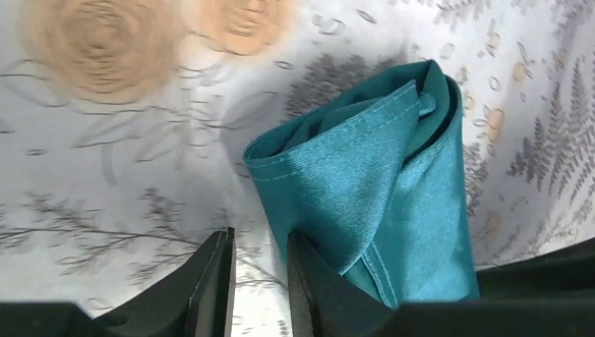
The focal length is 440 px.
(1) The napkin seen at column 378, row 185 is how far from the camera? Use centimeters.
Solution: 13.9
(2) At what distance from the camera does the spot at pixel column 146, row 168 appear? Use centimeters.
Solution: 12.8
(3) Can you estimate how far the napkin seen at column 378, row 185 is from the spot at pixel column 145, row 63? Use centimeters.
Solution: 7.8
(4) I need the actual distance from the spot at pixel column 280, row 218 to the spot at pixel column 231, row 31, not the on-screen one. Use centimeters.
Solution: 5.9
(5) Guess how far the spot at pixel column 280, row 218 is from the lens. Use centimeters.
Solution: 13.9
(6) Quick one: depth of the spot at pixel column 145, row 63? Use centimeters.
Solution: 11.9
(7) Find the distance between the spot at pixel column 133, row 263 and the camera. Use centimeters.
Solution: 13.4
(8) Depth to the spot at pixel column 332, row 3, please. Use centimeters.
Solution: 14.8
